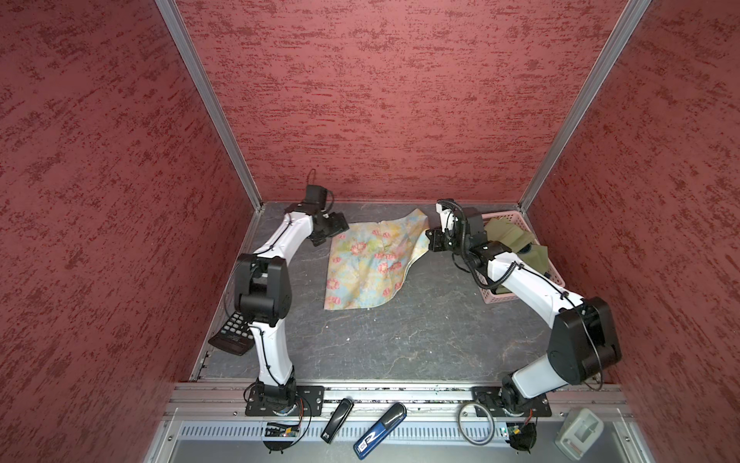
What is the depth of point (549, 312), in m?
0.50
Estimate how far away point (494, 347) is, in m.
0.85
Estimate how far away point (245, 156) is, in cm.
109.4
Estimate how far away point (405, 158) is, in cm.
109.0
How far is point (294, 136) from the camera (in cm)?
101.9
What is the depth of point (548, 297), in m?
0.49
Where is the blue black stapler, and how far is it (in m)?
(394, 417), 0.681 m
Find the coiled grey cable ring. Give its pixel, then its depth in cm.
(471, 402), 75.9 cm
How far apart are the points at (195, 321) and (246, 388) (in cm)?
26.9
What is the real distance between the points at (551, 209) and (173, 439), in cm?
140.4
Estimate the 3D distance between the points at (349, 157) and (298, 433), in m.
0.89
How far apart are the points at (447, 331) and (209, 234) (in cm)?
83.5
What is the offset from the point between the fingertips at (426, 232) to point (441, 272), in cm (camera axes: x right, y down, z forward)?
7.8, 14.7, 13.6
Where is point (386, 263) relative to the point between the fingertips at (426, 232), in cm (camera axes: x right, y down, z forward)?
-12.4, 11.4, 14.2
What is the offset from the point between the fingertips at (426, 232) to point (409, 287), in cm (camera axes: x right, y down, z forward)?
-4.4, 19.4, 10.1
